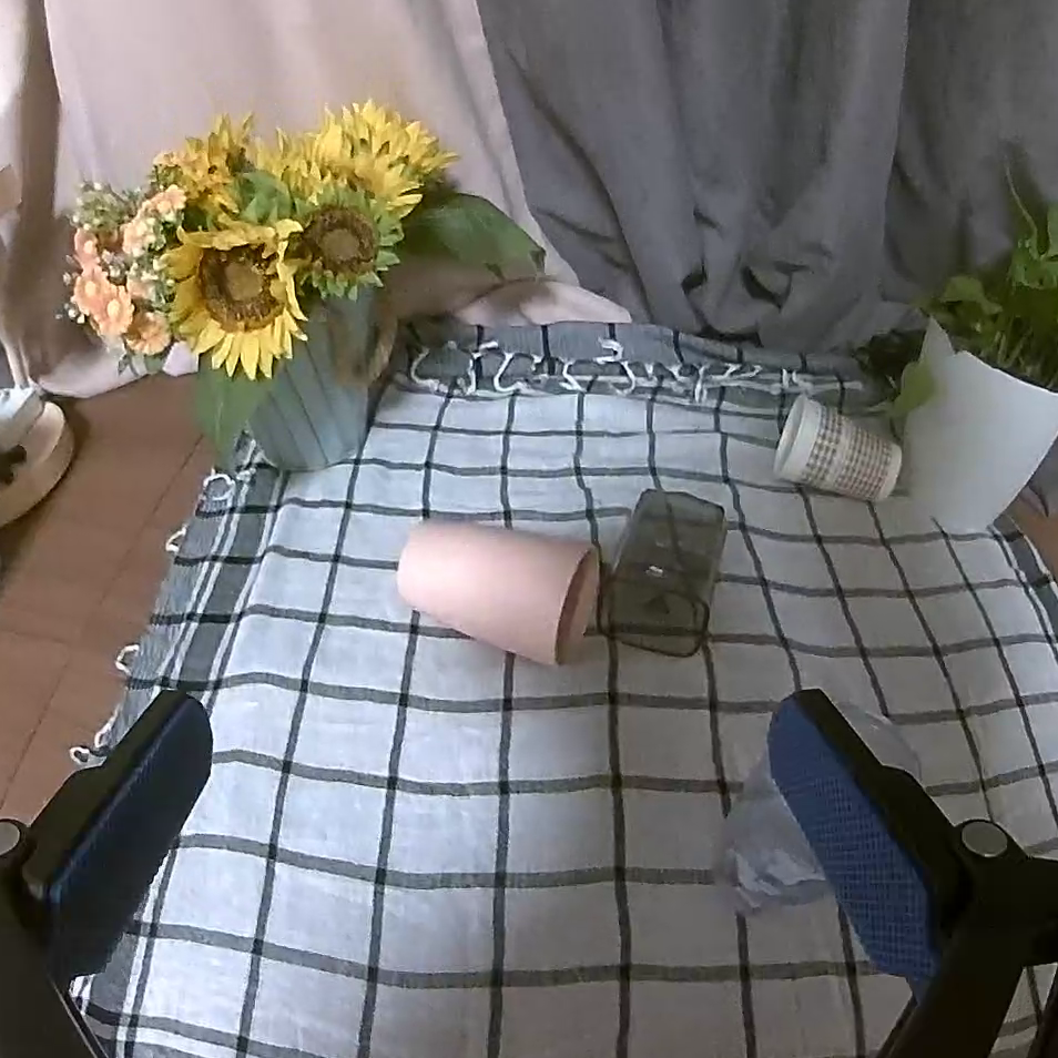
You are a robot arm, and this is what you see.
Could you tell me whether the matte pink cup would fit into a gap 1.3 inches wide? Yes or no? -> No
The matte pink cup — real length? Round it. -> 5 inches
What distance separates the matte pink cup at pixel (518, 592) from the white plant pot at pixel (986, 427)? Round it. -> 14 inches
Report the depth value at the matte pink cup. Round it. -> 14 inches
